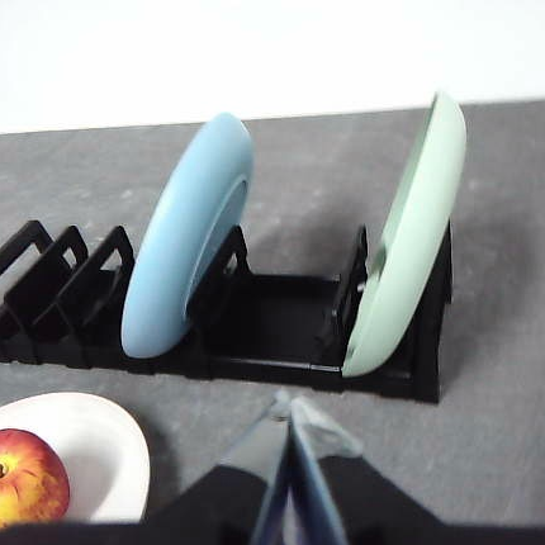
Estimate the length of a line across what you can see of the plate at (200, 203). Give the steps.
Actual size ≈ 18.2 cm
Edge pixels: (131, 355), (240, 122)
Size in the image = sqrt((240 - 131)^2 + (355 - 122)^2) = 257 px
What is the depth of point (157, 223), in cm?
34.0
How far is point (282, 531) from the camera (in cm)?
11.2
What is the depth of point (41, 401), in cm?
44.8
